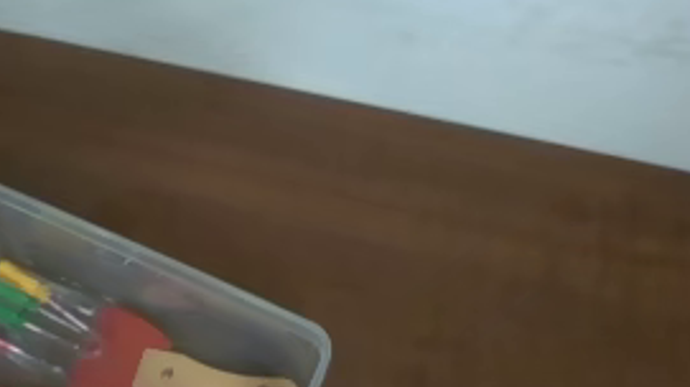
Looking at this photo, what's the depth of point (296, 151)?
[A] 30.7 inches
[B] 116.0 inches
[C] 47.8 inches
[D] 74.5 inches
[A]

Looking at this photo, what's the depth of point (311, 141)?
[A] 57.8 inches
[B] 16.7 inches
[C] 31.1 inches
[C]

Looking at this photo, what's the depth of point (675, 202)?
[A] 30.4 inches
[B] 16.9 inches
[A]

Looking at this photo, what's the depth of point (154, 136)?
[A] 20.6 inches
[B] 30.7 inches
[B]

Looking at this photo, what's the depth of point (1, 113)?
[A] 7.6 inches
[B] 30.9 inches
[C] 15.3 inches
[B]

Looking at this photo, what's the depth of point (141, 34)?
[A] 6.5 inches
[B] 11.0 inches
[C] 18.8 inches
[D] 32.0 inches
[D]

